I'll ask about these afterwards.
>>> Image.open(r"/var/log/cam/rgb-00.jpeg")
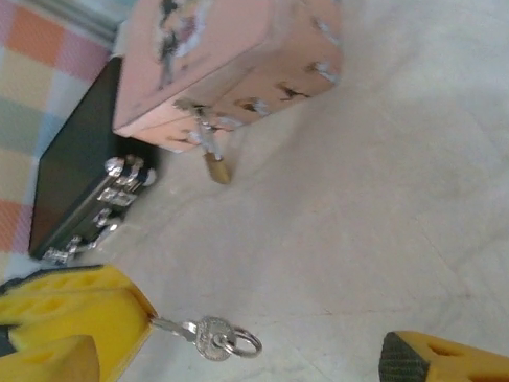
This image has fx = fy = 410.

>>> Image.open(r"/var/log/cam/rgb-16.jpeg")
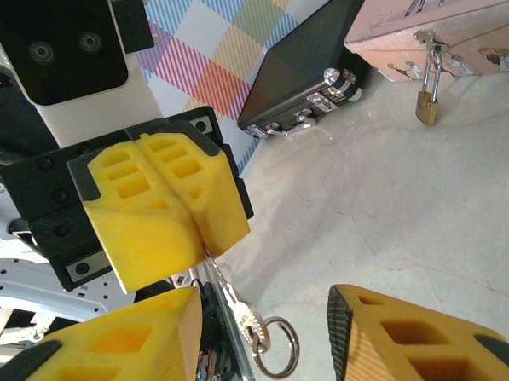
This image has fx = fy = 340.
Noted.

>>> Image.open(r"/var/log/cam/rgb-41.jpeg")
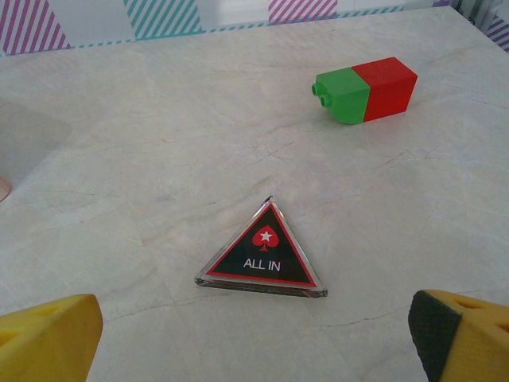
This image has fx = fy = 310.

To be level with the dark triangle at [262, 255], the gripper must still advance 0.072m.
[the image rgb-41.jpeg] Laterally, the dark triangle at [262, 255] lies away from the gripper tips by 0.005m to the right.
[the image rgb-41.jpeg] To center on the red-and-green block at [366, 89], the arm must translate right.
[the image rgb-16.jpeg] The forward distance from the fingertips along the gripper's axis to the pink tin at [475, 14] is 0.219m.
